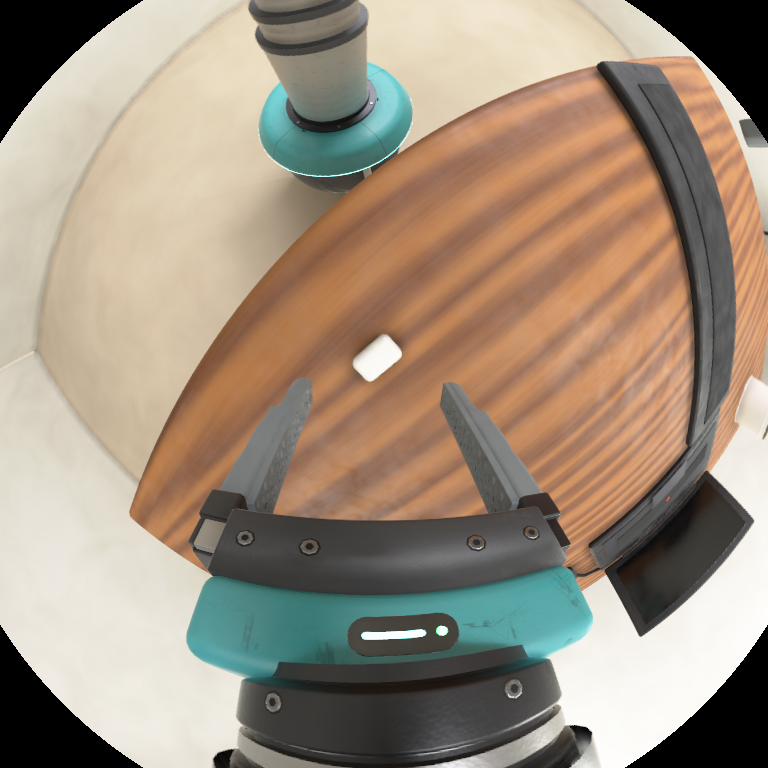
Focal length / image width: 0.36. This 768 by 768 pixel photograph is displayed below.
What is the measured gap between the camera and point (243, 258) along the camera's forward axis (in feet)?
2.704

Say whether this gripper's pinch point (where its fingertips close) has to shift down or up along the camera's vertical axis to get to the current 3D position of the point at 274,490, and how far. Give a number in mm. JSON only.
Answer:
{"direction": "down", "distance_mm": 33}

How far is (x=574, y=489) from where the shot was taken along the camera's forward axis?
326mm

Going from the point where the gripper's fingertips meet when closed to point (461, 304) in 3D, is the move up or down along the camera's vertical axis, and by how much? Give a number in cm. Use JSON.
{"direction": "up", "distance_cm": 7.1}

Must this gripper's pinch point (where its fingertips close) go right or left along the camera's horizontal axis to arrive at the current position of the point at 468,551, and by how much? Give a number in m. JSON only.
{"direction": "right", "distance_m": 0.023}

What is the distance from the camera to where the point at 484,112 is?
0.142 meters

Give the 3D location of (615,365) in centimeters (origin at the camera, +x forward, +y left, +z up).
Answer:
(24.5, -27.8, 2.2)

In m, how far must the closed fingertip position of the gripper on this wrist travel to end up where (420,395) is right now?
0.087

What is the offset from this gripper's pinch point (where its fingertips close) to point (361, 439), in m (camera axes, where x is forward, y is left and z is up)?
(0.095, 0.018, -0.049)

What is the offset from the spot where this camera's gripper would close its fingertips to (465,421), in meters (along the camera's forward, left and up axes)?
(-0.043, -0.043, -0.013)

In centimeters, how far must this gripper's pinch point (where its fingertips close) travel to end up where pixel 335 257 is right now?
11.2

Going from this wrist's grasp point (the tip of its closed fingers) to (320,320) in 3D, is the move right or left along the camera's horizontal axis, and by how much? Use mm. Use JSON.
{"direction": "left", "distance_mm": 48}

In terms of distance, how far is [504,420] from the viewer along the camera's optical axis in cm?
26.3

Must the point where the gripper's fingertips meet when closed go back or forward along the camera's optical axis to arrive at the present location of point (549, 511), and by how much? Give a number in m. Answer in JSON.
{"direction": "back", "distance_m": 0.100}

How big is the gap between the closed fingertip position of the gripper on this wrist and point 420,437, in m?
0.115

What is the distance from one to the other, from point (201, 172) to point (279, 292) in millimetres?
1063

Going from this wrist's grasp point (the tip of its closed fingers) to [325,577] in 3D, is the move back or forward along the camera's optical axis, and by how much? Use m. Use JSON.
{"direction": "back", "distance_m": 0.125}

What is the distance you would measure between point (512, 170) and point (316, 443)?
0.316 meters

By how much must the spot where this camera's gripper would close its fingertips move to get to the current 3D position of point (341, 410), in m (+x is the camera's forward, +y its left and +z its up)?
(0.081, 0.035, -0.019)

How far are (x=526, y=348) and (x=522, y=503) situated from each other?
195mm
